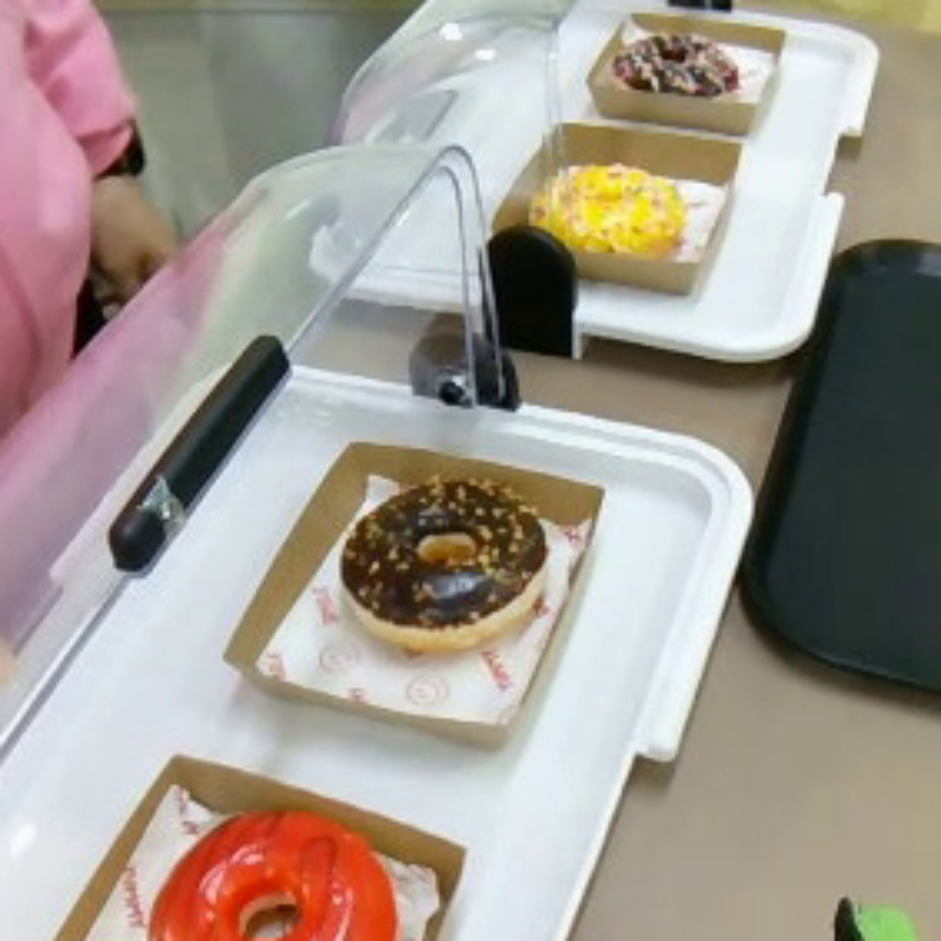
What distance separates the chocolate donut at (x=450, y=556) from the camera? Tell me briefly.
The estimated depth of the chocolate donut at (x=450, y=556) from the camera is 53.6 cm.
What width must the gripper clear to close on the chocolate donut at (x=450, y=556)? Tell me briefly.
The breadth of the chocolate donut at (x=450, y=556) is about 9.1 cm.
